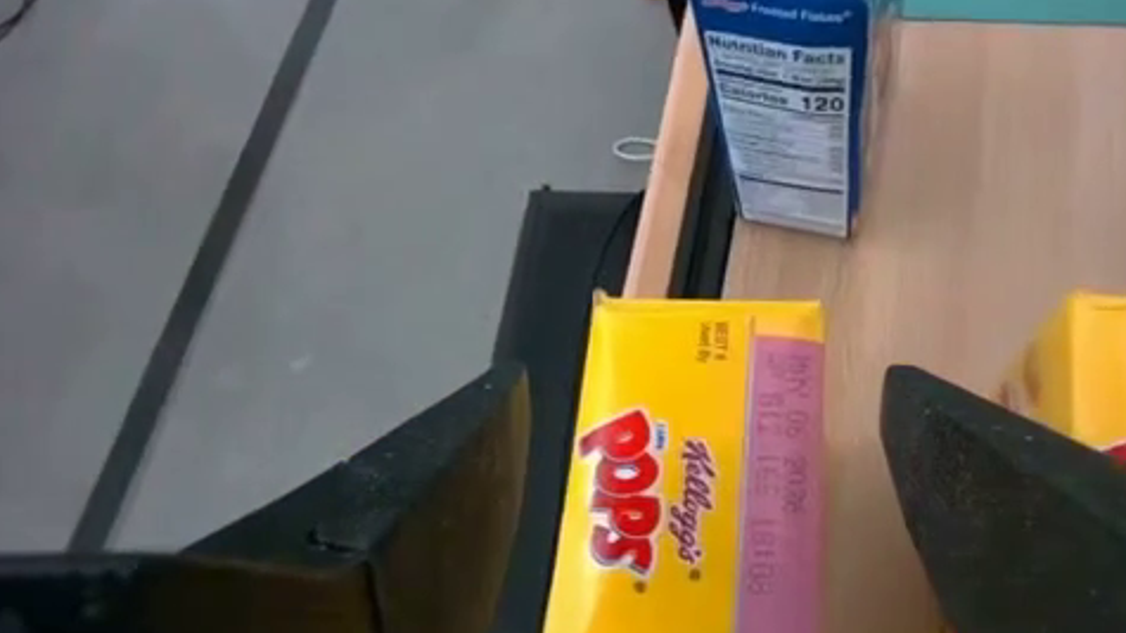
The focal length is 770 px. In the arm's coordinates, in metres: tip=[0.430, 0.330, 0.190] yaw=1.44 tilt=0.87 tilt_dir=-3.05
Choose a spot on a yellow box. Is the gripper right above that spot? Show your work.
Yellow box: at (688, 482)
Where the gripper would land: (725, 425)
Gap right in the picture: about -0.007 m
Gap up in the picture: about -0.009 m
Picture right, in the arm's axes = (cos(yaw), sin(yaw)) = (cos(1.44), sin(1.44)) = (0.130, 0.991)
Picture up, in the arm's axes = (-sin(yaw), cos(yaw)) = (-0.991, 0.130)
Move = gap right * picture right + gap up * picture up = -0.007 * (0.130, 0.991) + (-0.009) * (-0.991, 0.130) = (0.008, -0.008) m
Target = tip + move = (0.430, 0.330) + (0.008, -0.008) = (0.438, 0.322) m
Distance to move = sqrt(0.008^2 + (-0.008)^2) = 0.011 m
Lined up (within 0.02 m)? 0.011 < 0.02, so yes
